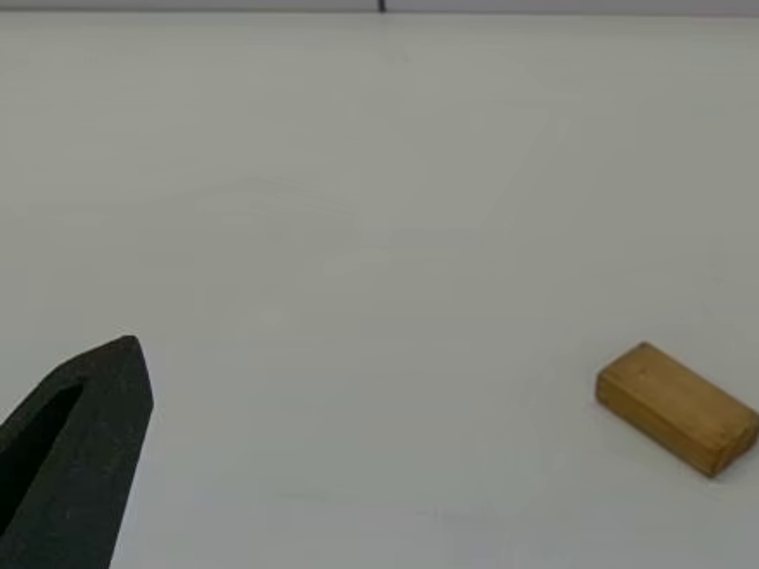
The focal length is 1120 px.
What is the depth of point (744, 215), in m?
0.51
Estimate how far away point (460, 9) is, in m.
0.68
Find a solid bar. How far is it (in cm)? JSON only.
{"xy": [678, 410], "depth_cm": 39.5}
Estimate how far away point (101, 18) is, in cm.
69.1
